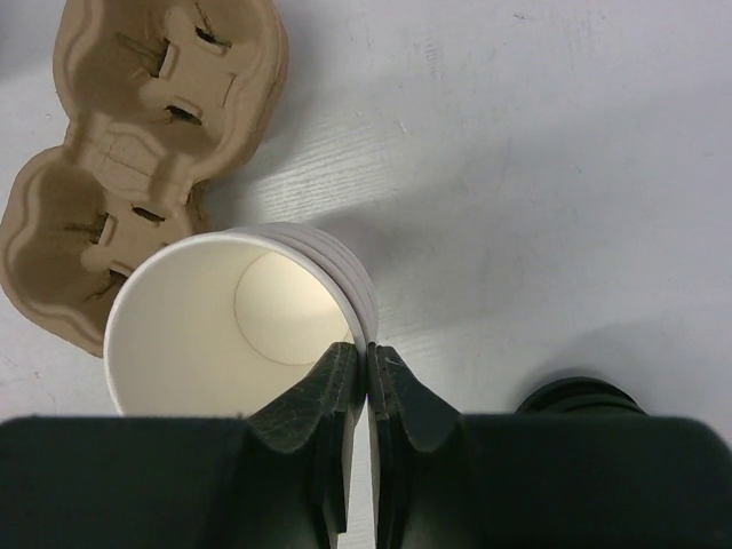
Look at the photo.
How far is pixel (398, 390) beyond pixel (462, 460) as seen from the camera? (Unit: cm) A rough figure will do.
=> 6 cm
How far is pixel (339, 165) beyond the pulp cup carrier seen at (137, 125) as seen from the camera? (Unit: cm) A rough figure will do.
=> 5 cm
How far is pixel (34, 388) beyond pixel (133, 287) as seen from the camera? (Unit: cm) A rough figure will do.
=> 18 cm
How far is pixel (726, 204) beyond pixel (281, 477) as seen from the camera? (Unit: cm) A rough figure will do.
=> 22 cm
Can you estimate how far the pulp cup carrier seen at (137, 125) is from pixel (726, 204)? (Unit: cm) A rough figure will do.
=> 34 cm
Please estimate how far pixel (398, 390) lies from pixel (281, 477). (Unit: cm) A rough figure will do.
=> 5 cm
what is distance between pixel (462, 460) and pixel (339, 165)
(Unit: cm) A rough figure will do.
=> 26 cm
